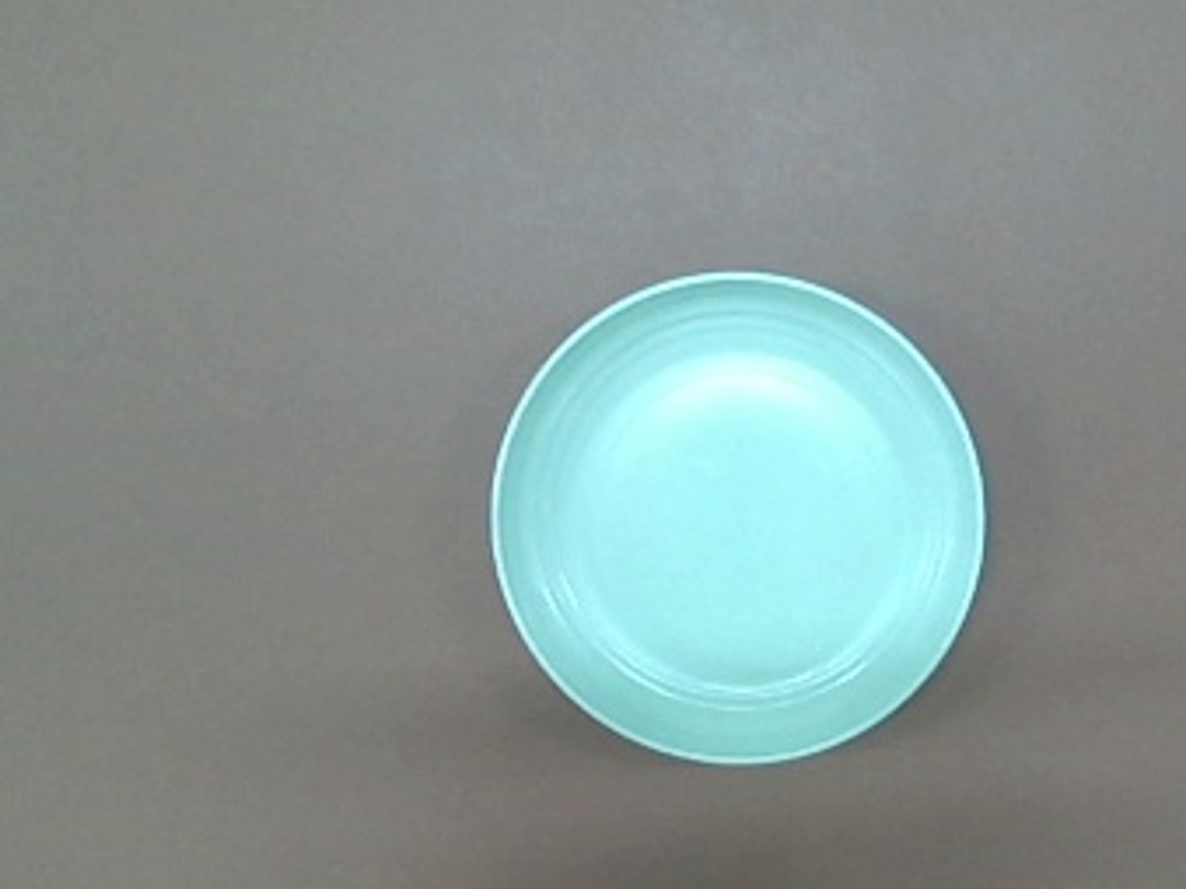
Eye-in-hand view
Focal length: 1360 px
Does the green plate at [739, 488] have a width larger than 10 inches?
No.
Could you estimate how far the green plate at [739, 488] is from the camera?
About 22.0 inches.
